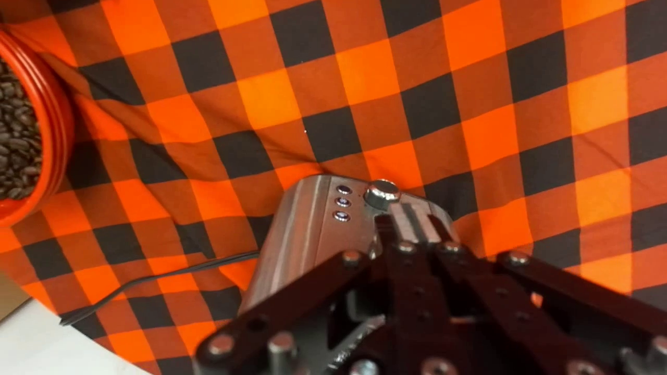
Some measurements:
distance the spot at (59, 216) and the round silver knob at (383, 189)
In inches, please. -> 12.2 in
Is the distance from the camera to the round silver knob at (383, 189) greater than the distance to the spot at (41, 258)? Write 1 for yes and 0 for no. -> 0
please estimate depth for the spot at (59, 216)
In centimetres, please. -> 36.1 cm
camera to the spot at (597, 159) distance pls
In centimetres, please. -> 30.1 cm
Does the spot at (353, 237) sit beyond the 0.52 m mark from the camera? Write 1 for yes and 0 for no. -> 0
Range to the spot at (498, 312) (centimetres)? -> 9.1 cm
